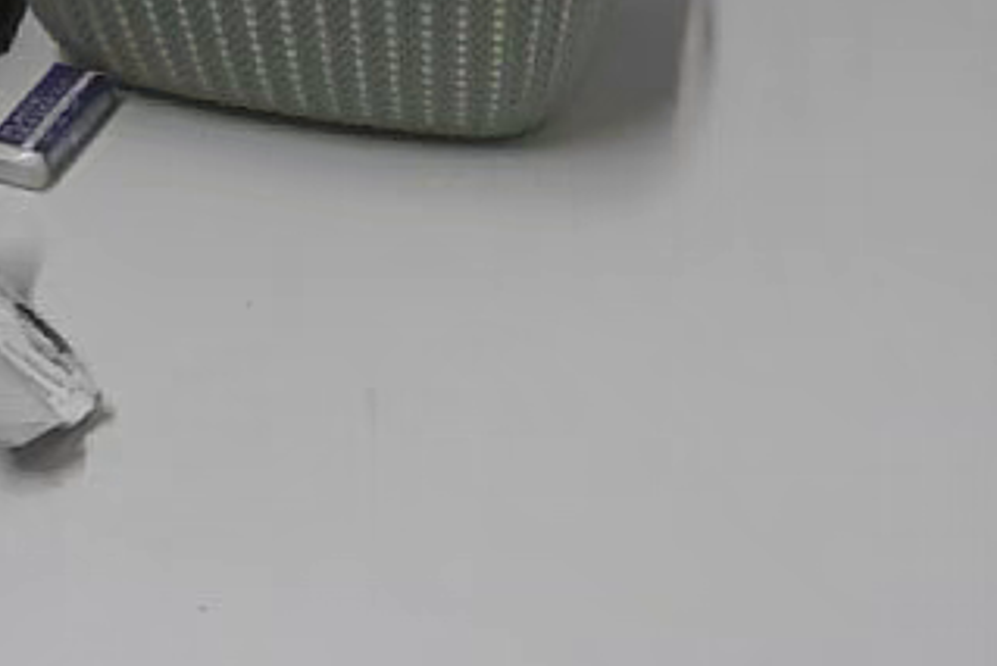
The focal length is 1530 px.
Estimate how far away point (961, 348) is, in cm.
47.6
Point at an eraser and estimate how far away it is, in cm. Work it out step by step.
Location: (64, 111)
Endpoints: (3, 184), (95, 73)
Apparent size = √((95 - 3)² + (184 - 73)²) = 144 px
Real size ≈ 4.9 cm
Depth = focal length · real size / apparent size = 1530 · 4.9 / 144 = 52.1 cm
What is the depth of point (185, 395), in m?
0.436
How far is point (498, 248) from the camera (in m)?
0.485
